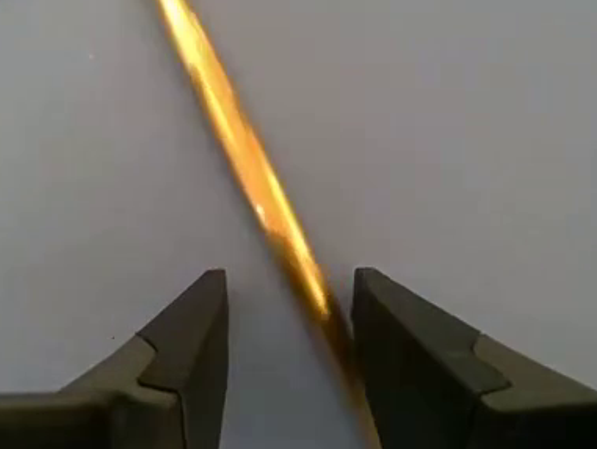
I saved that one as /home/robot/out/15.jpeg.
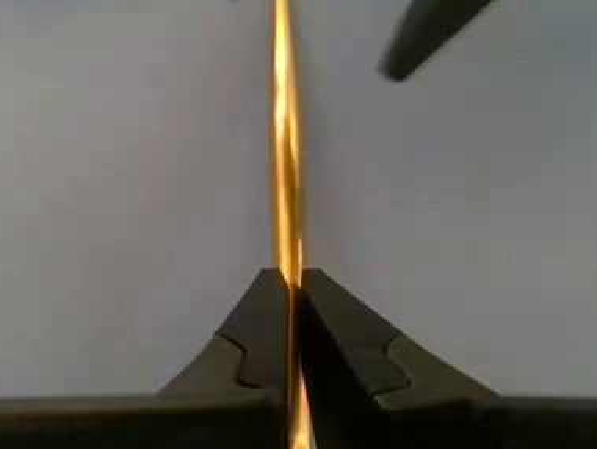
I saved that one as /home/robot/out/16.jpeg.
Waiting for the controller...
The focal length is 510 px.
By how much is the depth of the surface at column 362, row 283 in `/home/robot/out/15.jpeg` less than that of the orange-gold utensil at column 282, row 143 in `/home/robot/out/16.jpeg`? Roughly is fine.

0.05 meters

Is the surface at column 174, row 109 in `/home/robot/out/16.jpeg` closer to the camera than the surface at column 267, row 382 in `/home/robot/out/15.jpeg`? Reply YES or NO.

NO

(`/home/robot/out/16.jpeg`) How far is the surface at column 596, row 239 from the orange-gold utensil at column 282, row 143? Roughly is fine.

around 0.09 meters

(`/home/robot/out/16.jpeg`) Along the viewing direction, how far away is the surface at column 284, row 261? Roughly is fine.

around 0.14 meters

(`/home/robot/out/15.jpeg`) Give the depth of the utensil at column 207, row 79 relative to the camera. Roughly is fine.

around 0.13 meters

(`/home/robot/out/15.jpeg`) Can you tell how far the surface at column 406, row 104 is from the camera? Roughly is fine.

around 0.13 meters

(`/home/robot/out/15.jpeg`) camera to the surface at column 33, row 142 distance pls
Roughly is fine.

around 0.12 meters

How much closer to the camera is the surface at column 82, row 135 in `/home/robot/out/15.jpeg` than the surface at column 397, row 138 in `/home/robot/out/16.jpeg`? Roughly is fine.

0.03 meters

